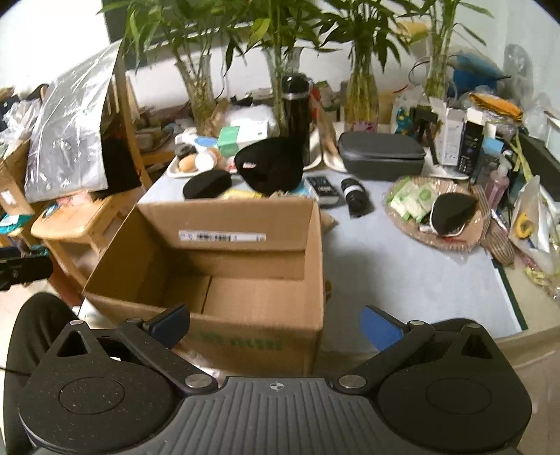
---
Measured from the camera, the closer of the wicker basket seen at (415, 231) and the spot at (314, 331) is the spot at (314, 331).
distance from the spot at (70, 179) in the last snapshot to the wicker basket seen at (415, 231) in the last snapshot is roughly 38.9 inches
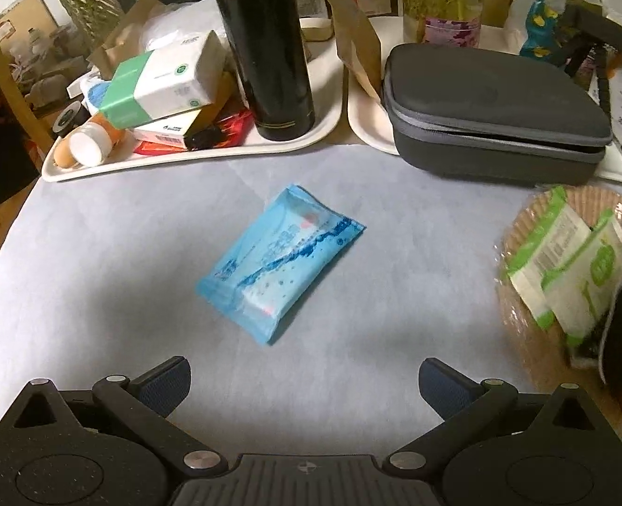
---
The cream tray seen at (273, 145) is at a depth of 12.9 inches.
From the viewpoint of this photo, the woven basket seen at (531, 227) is 9.6 inches away.
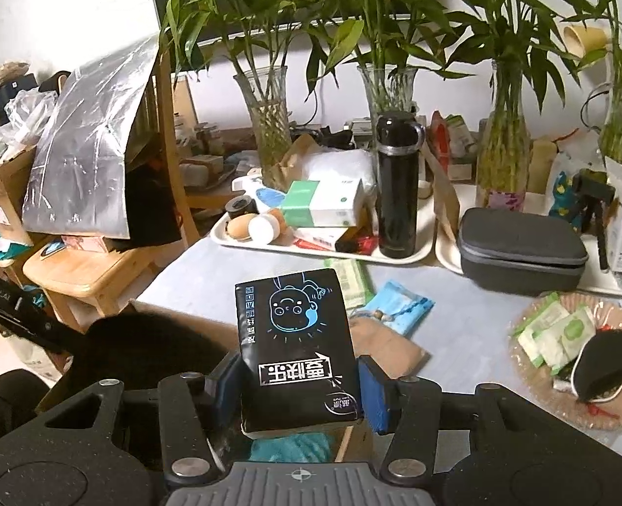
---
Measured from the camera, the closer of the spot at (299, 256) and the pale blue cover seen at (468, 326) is the pale blue cover seen at (468, 326).
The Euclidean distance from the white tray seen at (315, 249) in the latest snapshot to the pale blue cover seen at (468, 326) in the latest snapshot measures 11.5 inches.
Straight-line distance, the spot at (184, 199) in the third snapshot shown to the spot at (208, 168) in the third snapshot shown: 8.0 inches.
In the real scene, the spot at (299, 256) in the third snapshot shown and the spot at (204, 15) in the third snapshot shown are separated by 19.1 inches, point to point.
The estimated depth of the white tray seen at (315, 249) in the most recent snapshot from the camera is 25.4 inches.
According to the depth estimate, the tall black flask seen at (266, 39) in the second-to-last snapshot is 9.8 inches from the camera.
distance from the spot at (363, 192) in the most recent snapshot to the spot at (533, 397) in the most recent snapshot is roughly 17.3 inches
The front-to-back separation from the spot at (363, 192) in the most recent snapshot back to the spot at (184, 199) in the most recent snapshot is 13.3 inches.
